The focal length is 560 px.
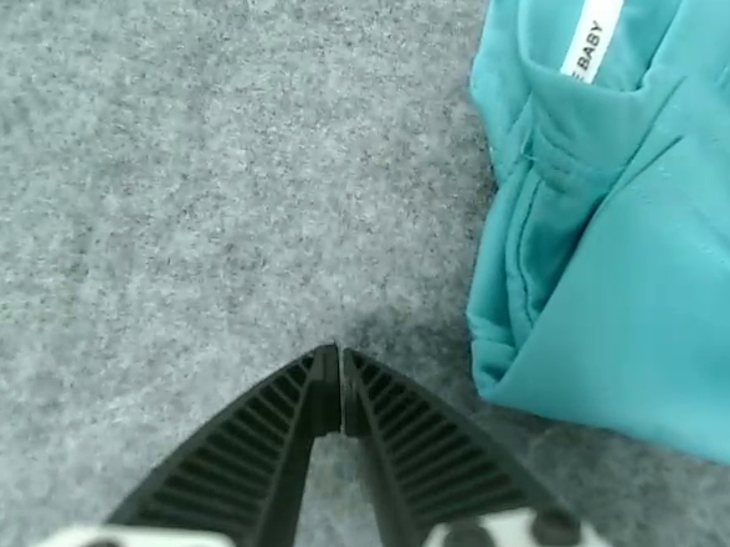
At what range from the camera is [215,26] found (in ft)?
0.510

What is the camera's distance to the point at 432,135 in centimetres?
15.9

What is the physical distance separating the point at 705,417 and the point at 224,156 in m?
0.135

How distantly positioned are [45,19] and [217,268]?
8.2cm

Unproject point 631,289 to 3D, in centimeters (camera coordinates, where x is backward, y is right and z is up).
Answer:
(-12.8, 6.0, -0.4)

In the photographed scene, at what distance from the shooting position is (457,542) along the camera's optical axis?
76 mm

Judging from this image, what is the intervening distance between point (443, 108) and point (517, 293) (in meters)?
0.061

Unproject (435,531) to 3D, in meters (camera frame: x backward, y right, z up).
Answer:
(-0.079, 0.010, -0.035)

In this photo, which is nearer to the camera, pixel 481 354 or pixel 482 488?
pixel 482 488

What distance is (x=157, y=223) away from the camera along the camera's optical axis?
0.500 ft

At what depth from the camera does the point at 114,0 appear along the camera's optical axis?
0.153 meters

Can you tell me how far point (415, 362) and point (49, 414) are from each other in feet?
0.321

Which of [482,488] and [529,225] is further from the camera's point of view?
[529,225]

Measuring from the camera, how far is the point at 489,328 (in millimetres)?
131

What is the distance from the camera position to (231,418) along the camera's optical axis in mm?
102

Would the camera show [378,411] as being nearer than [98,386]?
Yes

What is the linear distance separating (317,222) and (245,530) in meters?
0.090

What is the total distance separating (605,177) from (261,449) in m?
0.102

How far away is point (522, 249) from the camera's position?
5.09 inches

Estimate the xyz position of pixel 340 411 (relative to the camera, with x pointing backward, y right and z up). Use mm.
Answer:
(-125, -5, -30)

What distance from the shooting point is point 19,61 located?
0.151 m
